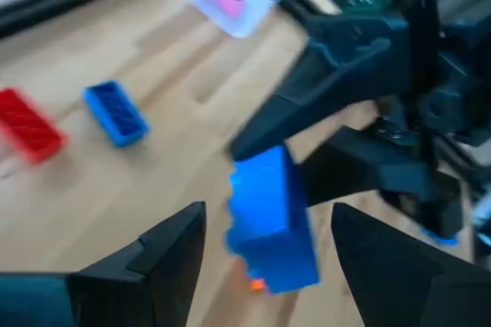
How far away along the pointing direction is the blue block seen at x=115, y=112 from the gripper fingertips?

0.199 m

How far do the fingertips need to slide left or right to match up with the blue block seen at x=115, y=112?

left by 0.144 m

